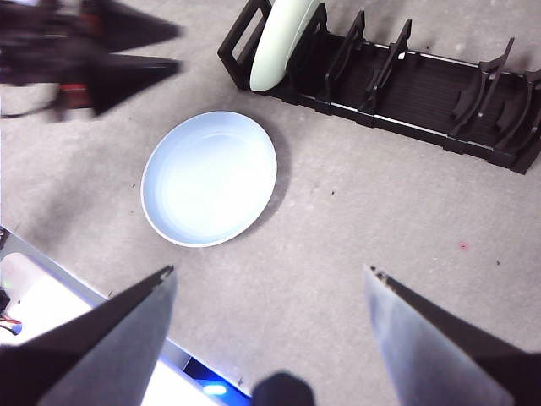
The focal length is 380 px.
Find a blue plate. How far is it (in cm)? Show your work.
Location: (210, 178)
Edges: (156, 232), (262, 126)
Size in the image = √((262 - 156)² + (232 - 126)²) = 150 px
Actual size ≈ 19.8 cm
Distance from the camera = focal length · actual size / size in the image = 380 · 19.8 / 150 = 50.2 cm
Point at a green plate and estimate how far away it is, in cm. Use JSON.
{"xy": [282, 39], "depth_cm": 41.9}
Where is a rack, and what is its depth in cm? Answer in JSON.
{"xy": [396, 84], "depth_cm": 50.1}
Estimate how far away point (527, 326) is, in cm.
37.8
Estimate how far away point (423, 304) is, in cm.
10.4
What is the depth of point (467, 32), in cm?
50.8
